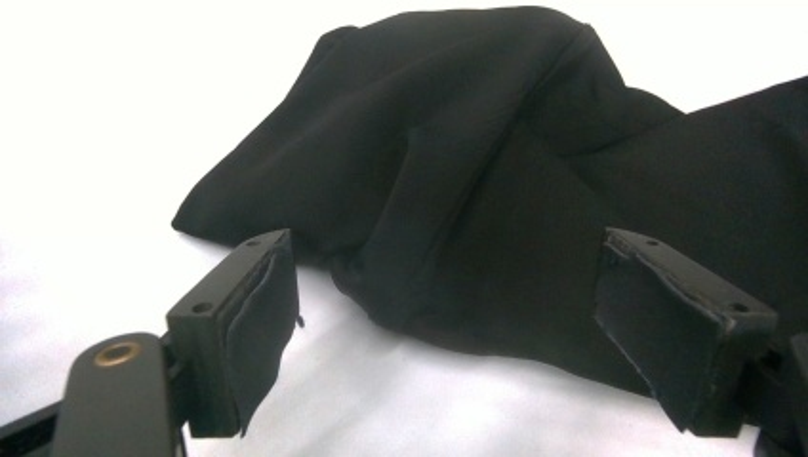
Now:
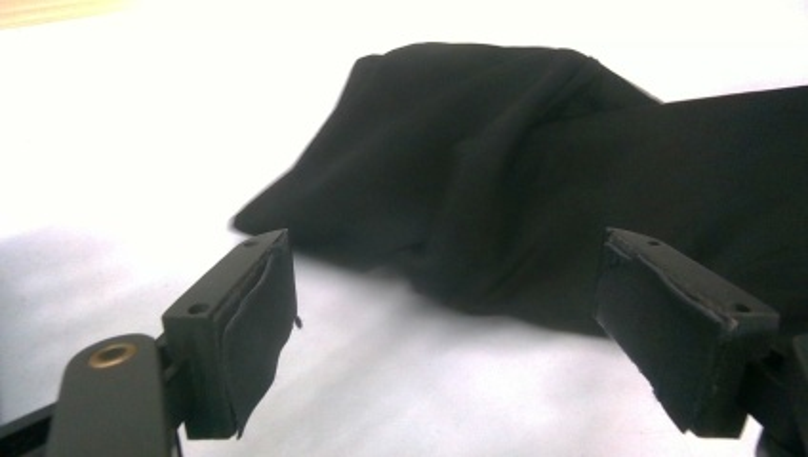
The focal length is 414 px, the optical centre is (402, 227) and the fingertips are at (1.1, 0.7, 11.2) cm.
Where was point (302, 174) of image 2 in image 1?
[244, 161]
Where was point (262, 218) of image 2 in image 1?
[199, 213]
